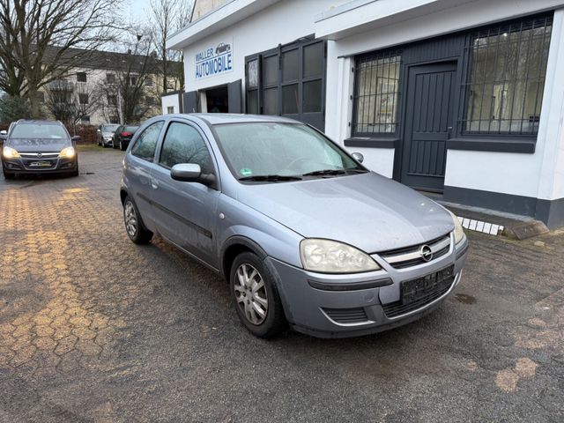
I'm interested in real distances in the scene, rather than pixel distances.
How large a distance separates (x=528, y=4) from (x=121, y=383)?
6.66 m

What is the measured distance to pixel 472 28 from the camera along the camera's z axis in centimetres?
648

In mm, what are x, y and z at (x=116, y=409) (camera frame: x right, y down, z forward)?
(-938, 1123, 2342)

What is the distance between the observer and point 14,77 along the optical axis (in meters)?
26.5

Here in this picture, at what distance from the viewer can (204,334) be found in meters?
3.14

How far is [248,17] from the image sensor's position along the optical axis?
11852mm

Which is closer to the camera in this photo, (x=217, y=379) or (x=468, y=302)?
(x=217, y=379)

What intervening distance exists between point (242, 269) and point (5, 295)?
7.87 ft

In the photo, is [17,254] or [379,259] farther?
[17,254]

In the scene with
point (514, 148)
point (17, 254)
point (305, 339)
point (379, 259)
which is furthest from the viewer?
point (514, 148)

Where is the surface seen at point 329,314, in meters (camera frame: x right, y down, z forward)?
(0.29, 0.64, 2.56)

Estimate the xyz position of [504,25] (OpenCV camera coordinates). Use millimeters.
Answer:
(3322, -2782, 6160)

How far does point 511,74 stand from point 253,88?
7588mm

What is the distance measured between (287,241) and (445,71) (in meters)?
6.04

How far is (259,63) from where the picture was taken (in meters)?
11.6

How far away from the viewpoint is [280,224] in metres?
2.73

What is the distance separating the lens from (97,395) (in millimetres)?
2457

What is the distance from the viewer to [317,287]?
2.50 meters

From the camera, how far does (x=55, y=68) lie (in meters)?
26.1

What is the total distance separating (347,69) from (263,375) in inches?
300

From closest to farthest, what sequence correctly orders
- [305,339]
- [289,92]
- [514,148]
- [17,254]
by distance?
[305,339], [17,254], [514,148], [289,92]

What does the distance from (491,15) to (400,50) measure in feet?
6.27

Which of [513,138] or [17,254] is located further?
[513,138]
